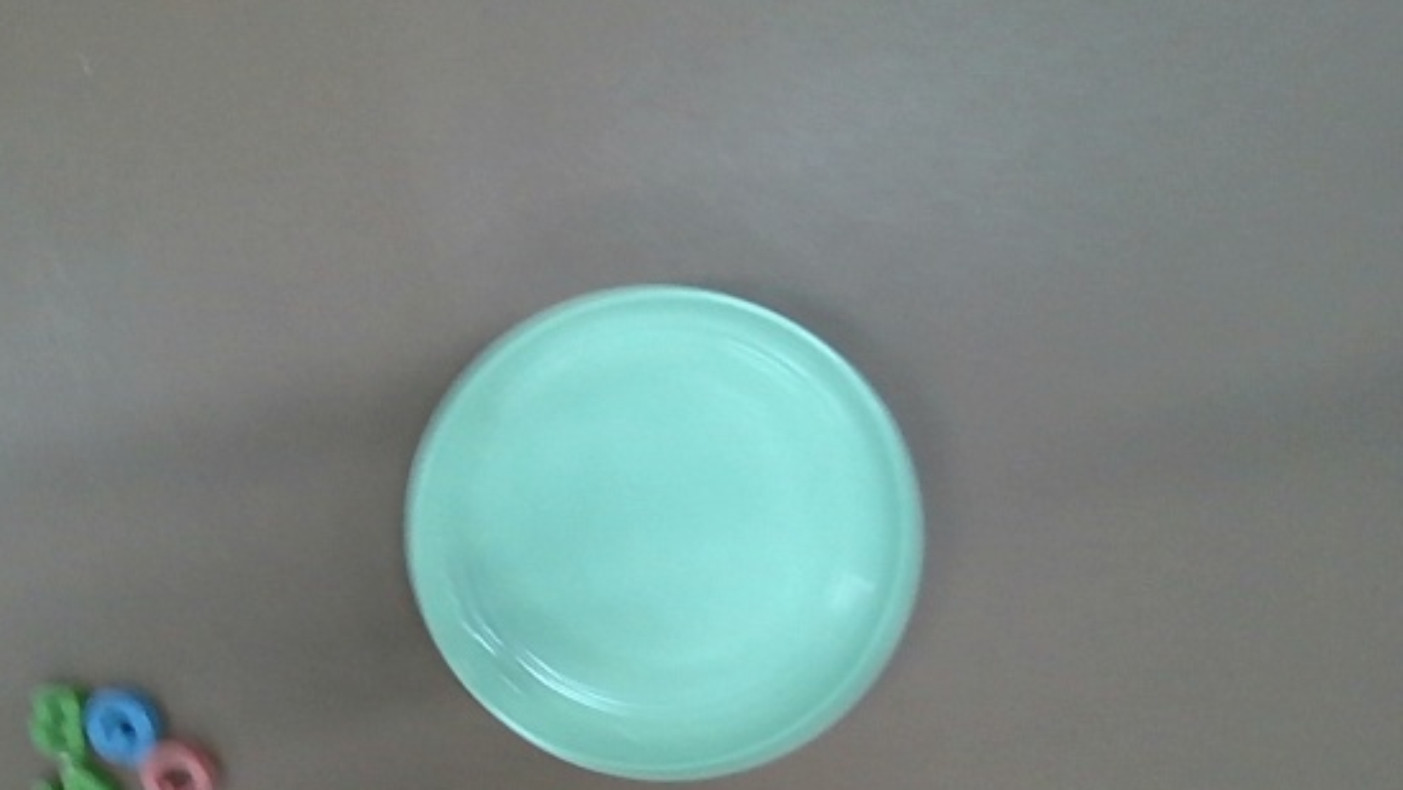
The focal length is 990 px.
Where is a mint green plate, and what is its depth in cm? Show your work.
Position in the image: (663, 527)
Opposite edges: (407, 533), (921, 533)
Apparent size = 921 - 407 = 514 px
True size ~ 19.9 cm
Distance from the camera = focal length * true size / apparent size = 990 * 19.9 / 514 = 38.3 cm
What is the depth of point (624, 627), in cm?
41.9
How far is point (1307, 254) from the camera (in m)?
0.367
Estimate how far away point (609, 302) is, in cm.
36.7
